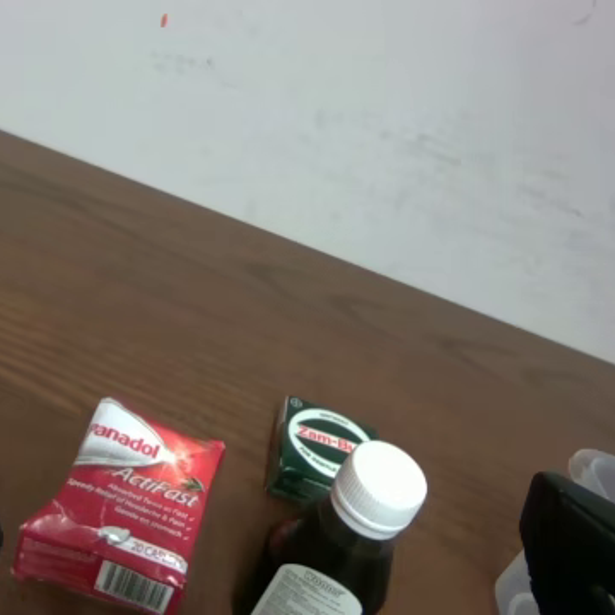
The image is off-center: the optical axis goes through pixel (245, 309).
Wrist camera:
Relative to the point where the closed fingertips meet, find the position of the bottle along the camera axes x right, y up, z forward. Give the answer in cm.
(2.9, -6.6, 11.2)
